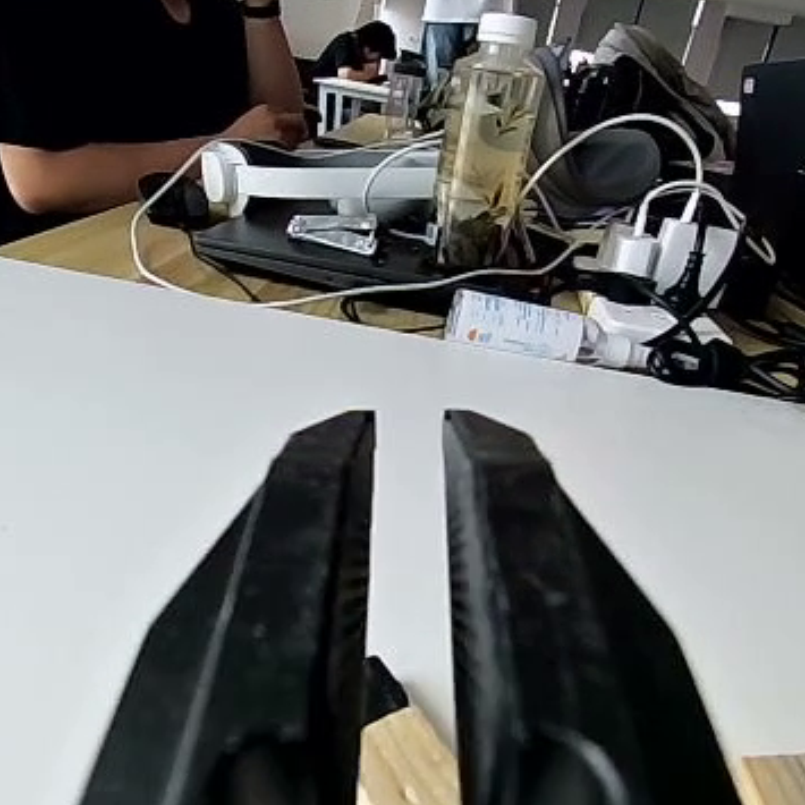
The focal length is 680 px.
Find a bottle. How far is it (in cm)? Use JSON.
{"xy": [497, 85], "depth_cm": 49.3}
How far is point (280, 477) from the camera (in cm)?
7.6
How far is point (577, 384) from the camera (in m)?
0.435
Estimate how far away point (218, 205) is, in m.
0.632
